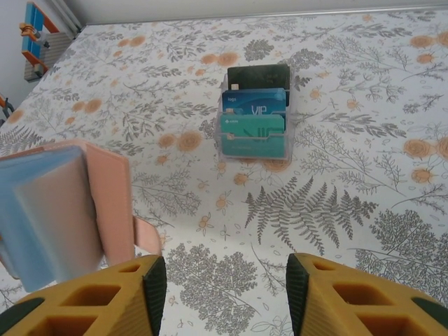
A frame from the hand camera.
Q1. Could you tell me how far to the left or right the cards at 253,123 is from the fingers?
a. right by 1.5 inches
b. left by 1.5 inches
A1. a

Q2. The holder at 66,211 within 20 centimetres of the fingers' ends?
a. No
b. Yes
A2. b

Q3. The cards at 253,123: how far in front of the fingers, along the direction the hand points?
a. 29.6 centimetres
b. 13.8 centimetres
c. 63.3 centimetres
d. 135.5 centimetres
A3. a

